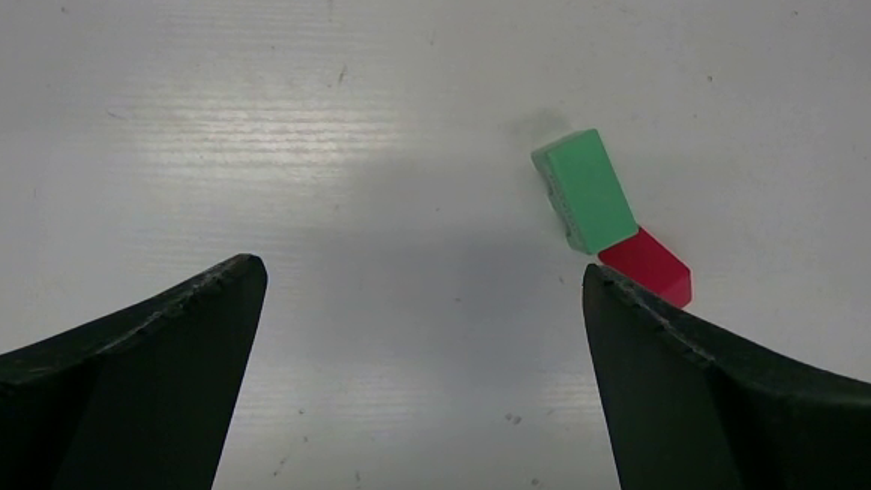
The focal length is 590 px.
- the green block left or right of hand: right
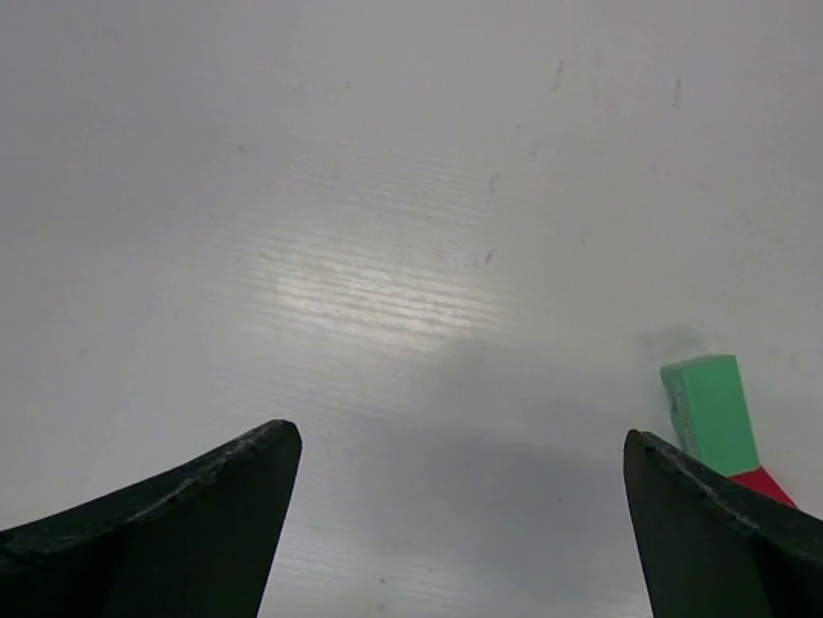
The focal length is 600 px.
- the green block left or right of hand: right
